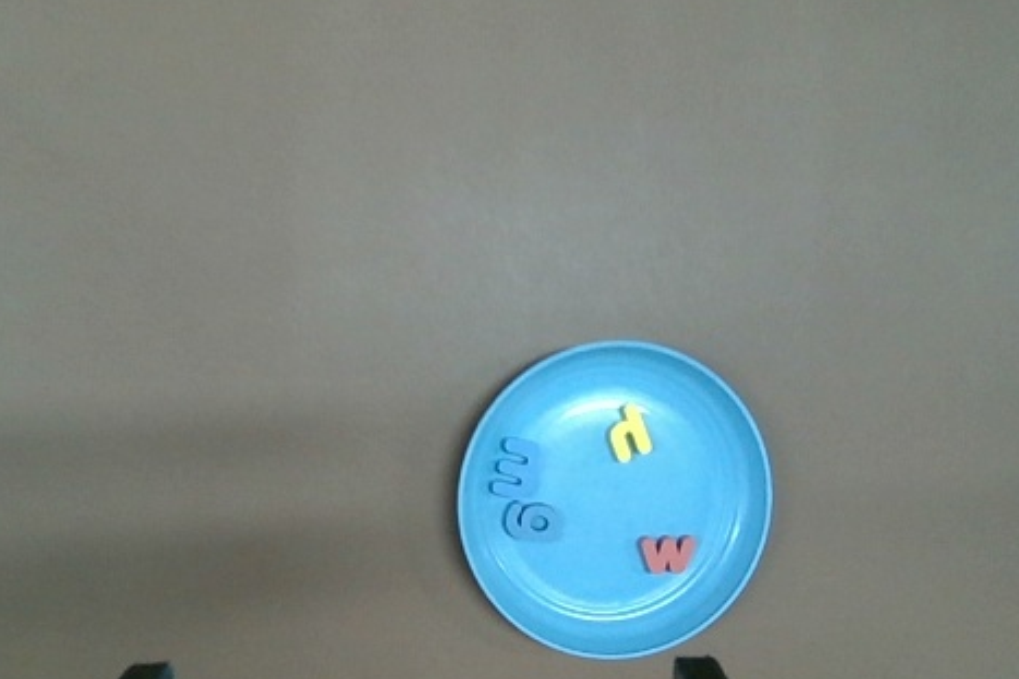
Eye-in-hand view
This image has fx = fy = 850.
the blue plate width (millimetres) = 197
